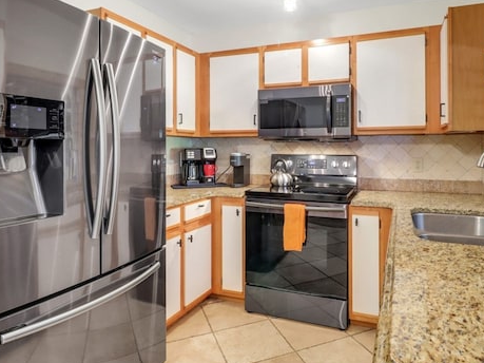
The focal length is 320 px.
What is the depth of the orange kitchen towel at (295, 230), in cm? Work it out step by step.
Edges: (294, 203), (294, 251)
Actual span: about 34.1 cm
Span in pixels = 251 - 203 = 48 px
Distance from the camera = focal length * actual span / span in pixels = 320 * 34.1 / 48 = 227.3 cm
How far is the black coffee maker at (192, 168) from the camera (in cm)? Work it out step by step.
Edges: (191, 147), (191, 185)
Actual span: about 33.0 cm
Span in pixels = 185 - 147 = 38 px
Distance from the camera = focal length * actual span / span in pixels = 320 * 33.0 / 38 = 277.9 cm
